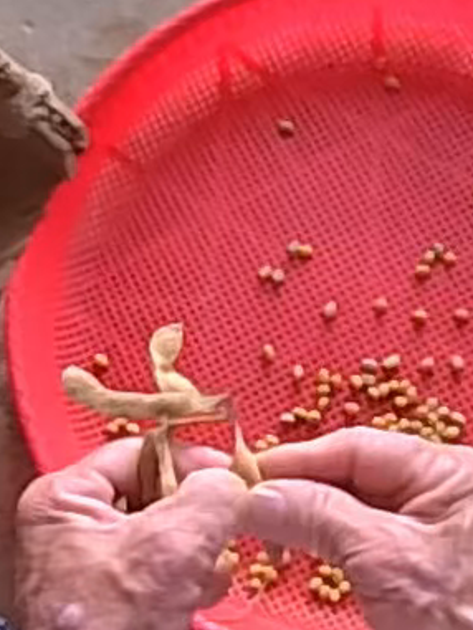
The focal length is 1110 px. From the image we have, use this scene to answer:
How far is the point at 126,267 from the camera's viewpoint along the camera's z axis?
2.501ft

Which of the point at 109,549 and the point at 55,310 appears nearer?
the point at 109,549

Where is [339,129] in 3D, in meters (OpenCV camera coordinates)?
(0.073, -0.131, 0.769)

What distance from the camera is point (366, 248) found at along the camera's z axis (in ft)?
2.432

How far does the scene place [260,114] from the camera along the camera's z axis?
0.781 metres

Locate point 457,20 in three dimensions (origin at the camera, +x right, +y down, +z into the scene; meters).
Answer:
(0.156, -0.208, 0.763)

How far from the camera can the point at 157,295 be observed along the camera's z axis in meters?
0.753

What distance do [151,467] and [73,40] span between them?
518 millimetres

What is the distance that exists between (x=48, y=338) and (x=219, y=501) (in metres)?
0.404

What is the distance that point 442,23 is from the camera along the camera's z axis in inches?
30.15

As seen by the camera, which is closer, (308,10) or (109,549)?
(109,549)

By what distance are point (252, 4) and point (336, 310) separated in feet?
0.742

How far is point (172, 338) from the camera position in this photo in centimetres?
40.8

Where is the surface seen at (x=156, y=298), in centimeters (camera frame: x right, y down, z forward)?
(-5.4, -1.2, 75.3)

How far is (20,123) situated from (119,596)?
30.7 centimetres

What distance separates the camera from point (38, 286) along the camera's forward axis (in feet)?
2.385

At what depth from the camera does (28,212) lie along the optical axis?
23.59 inches

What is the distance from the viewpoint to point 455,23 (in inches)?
30.08

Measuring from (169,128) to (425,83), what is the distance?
18.5cm

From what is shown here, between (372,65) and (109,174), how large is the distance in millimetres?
204
